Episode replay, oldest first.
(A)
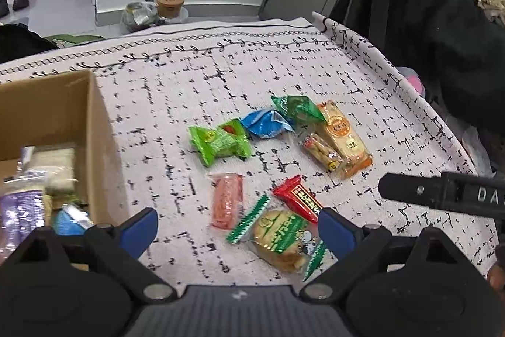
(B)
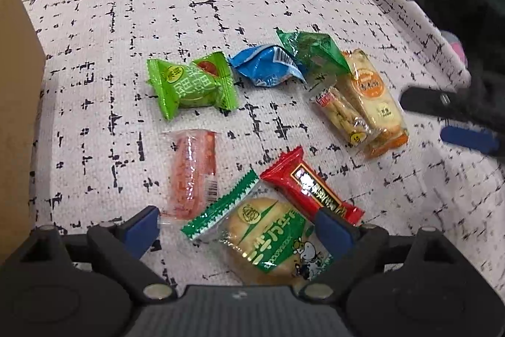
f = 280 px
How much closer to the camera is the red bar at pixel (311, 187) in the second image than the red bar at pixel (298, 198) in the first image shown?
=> 3.6in
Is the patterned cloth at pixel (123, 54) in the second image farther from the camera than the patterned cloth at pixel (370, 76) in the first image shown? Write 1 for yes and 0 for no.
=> 0
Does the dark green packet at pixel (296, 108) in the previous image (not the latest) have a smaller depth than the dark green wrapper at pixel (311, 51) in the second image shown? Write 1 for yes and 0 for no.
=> 0
